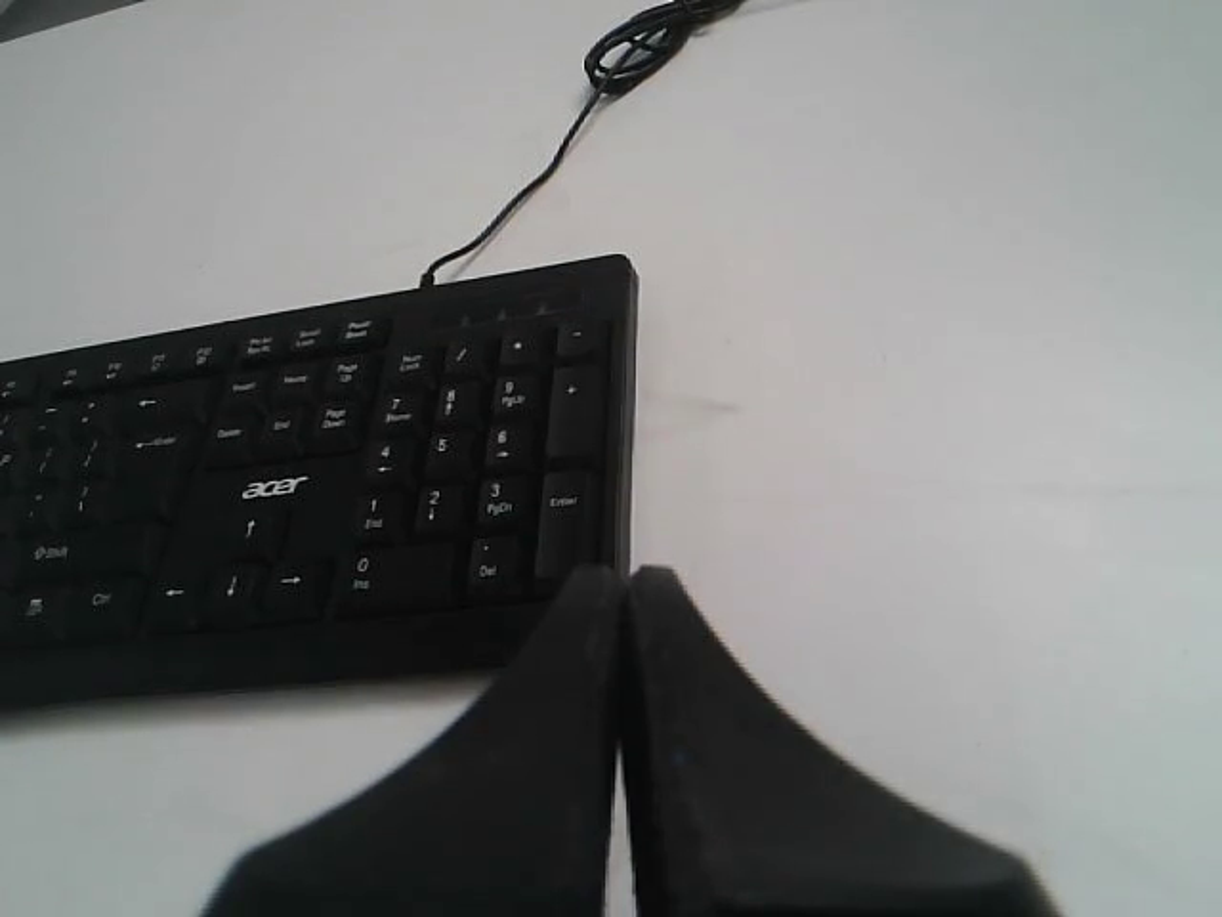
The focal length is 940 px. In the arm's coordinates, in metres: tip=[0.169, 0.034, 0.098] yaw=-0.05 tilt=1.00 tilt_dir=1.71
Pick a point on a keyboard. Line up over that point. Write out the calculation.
Keyboard: pixel (340, 491)
Spot straight below the gripper: (750, 861)
Gap right in the picture: about -0.117 m
Gap up in the picture: about 0.107 m
Picture right, in the arm's axes = (cos(yaw), sin(yaw)) = (cos(-0.05), sin(-0.05)) = (0.999, -0.050)
Picture up, in the arm's axes = (-sin(yaw), cos(yaw)) = (0.050, 0.999)
Move = gap right * picture right + gap up * picture up = -0.117 * (0.999, -0.050) + 0.107 * (0.050, 0.999) = (-0.112, 0.113) m
New position = tip + move = (0.169, 0.034) + (-0.112, 0.113) = (0.057, 0.147) m
Length of the move = sqrt((-0.112)^2 + 0.113^2) = 0.159 m
Lined up before the move (within 0.02 m)? 0.159 >= 0.02, so no
